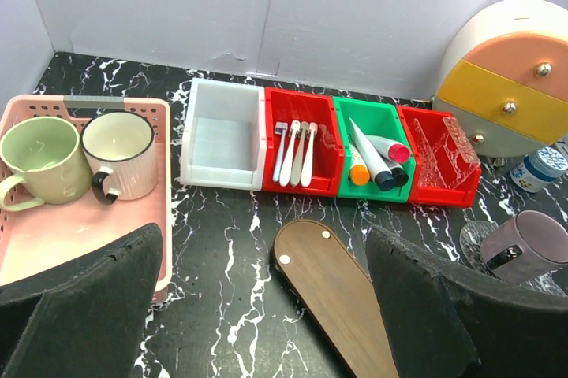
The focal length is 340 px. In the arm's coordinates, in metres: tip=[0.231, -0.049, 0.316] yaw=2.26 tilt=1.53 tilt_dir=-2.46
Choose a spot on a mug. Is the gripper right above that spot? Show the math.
Mug: at (39, 145)
Going straight down, the gripper lands at: (216, 366)
Offset right in the picture ≈ -0.257 m
Offset up in the picture ≈ 0.239 m
Picture right, in the arm's axes = (cos(yaw), sin(yaw)) = (cos(2.26), sin(2.26)) = (-0.636, 0.772)
Picture up, in the arm's axes = (-sin(yaw), cos(yaw)) = (-0.772, -0.636)
Move = offset right · picture right + offset up · picture up = -0.257 · (-0.636, 0.772) + 0.239 · (-0.772, -0.636) = (-0.021, -0.350) m
Target = tip + move = (0.231, -0.049) + (-0.021, -0.350) = (0.210, -0.399) m
Length of the move = √((-0.021)² + (-0.350)²) = 0.351 m
Lined up (within 0.02 m)? 0.351 ≥ 0.02, so no
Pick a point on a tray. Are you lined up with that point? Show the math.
Tray: at (9, 244)
Going straight down, the gripper lands at: (216, 366)
Offset right in the picture ≈ -0.268 m
Offset up in the picture ≈ 0.124 m
Picture right, in the arm's axes = (cos(yaw), sin(yaw)) = (cos(2.26), sin(2.26)) = (-0.636, 0.772)
Picture up, in the arm's axes = (-sin(yaw), cos(yaw)) = (-0.772, -0.636)
Move = offset right · picture right + offset up · picture up = -0.268 · (-0.636, 0.772) + 0.124 · (-0.772, -0.636) = (0.075, -0.286) m
Target = tip + move = (0.231, -0.049) + (0.075, -0.286) = (0.306, -0.335) m
Length of the move = √(0.075² + (-0.286)²) = 0.296 m
Lined up (within 0.02 m)? 0.296 ≥ 0.02, so no
